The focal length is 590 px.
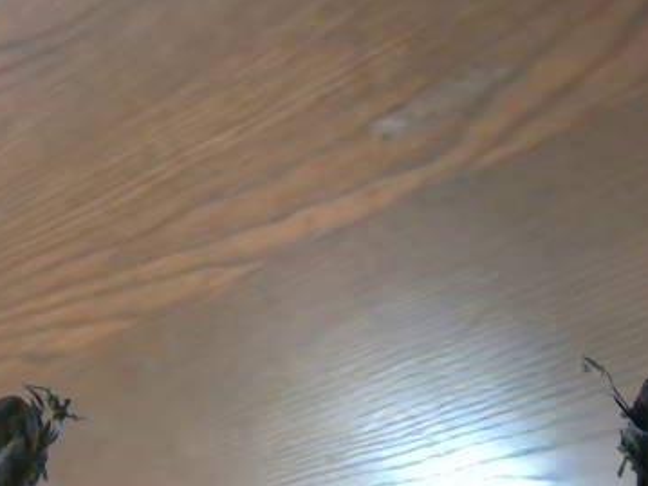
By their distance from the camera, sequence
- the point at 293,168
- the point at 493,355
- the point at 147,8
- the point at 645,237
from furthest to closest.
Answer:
1. the point at 147,8
2. the point at 293,168
3. the point at 493,355
4. the point at 645,237

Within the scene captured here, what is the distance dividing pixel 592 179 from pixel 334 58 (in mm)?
163

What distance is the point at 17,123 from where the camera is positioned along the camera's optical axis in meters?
0.424

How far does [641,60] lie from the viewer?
0.306m

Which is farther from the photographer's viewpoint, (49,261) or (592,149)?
(49,261)

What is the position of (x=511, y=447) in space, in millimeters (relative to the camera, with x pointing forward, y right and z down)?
(336, 107, 116)

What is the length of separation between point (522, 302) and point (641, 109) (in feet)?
0.395

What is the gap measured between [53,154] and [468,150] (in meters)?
0.288

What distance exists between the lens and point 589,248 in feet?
1.046

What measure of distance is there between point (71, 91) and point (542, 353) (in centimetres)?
35.4

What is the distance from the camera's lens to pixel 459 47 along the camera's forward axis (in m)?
0.332

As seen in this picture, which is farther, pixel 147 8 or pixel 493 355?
pixel 147 8

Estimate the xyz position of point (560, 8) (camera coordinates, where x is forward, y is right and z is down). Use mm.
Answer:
(316, 129, -128)

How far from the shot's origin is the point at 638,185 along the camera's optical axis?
310 millimetres

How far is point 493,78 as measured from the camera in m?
0.328

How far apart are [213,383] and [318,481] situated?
0.091 meters

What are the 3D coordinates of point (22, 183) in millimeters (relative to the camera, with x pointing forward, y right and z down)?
(425, -221, -44)

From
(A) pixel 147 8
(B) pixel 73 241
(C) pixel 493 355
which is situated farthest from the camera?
(B) pixel 73 241

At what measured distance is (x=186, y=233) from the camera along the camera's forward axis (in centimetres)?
38.8

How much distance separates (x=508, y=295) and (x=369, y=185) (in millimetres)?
102

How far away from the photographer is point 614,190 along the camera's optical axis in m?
0.313

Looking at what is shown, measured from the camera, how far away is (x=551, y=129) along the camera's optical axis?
32.1cm

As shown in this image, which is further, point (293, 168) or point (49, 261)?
point (49, 261)
